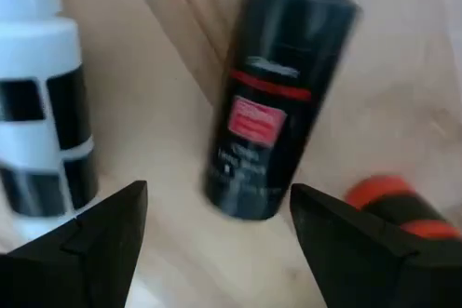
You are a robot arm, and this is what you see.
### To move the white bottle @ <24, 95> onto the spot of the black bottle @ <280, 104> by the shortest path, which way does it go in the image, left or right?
Right.

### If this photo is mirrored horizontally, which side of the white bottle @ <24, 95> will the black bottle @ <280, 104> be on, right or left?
Left.

